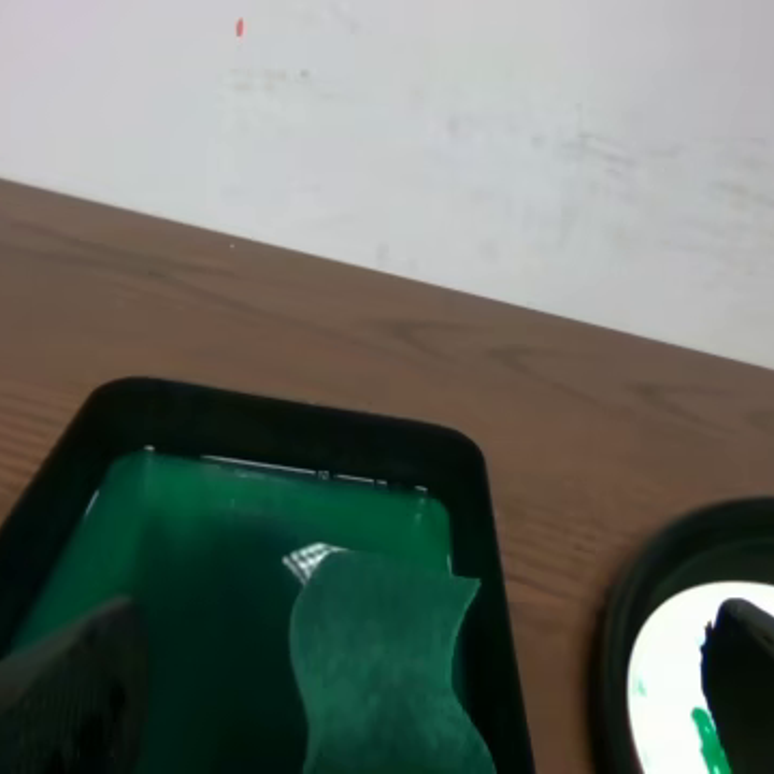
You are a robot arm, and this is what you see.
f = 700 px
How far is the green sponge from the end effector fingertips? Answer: 0.183 meters, roughly.
